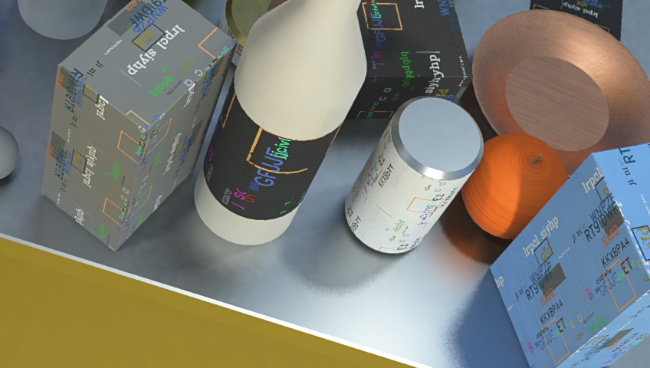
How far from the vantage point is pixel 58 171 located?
815mm

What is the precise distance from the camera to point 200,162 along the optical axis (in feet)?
2.96

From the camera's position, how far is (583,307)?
0.81m

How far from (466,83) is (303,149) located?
8.66 inches

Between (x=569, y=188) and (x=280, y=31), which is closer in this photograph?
(x=280, y=31)

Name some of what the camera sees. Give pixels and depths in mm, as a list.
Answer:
- box [132,114]: 715 mm

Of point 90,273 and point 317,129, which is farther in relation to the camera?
point 90,273

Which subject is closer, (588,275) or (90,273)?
(588,275)

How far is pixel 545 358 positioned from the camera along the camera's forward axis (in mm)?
868

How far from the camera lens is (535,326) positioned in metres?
0.87

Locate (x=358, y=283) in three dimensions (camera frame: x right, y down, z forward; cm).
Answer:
(2.4, 7.2, 88.8)

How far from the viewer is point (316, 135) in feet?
2.47

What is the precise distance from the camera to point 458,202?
94.5 centimetres

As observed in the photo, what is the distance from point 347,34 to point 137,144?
5.61 inches

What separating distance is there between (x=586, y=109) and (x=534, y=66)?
0.06 m

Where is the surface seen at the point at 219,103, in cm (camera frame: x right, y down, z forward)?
(-8.1, -6.1, 93.1)

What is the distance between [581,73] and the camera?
1036 mm

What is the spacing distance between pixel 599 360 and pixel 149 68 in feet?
1.29
